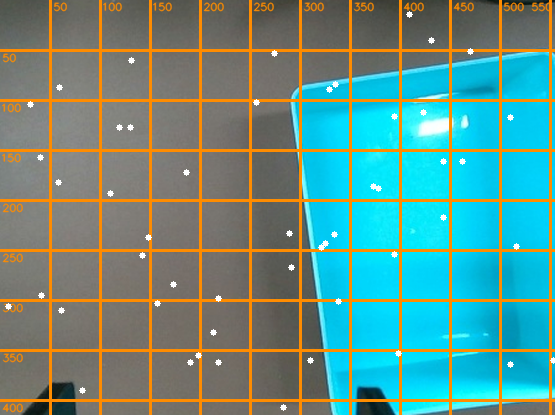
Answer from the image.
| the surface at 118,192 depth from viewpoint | 21.2 in. |
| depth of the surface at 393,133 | 21.4 in. |
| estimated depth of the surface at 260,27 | 21.1 in. |
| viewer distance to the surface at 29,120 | 21.0 in. |
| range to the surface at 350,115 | 21.3 in. |
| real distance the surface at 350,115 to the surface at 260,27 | 5.5 in. |
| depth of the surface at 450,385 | 19.2 in. |
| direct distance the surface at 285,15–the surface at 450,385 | 17.0 in. |
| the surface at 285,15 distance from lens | 21.1 in. |
